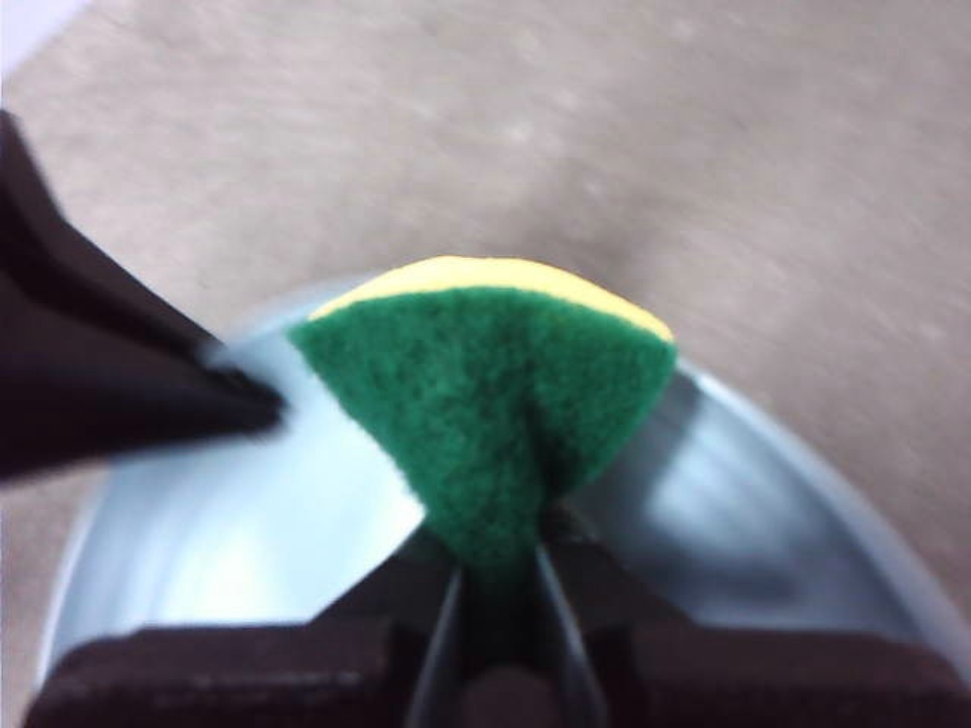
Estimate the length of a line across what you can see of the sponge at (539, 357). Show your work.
Actual span ≈ 4.2 cm
Edge pixels: (397, 463), (620, 298)
Apparent span = √((620 - 397)² + (463 - 298)²) = 277 px
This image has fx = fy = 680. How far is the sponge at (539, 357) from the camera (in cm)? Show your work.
Depth = focal length · actual span / apparent span = 680 · 4.2 / 277 = 10.3 cm
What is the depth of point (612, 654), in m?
0.068
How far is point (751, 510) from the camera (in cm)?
26.6
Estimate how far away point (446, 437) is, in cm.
9.6
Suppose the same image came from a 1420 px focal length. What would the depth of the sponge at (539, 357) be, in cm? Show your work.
Depth = focal length · actual span / apparent span = 1420 · 4.2 / 277 = 21.5 cm
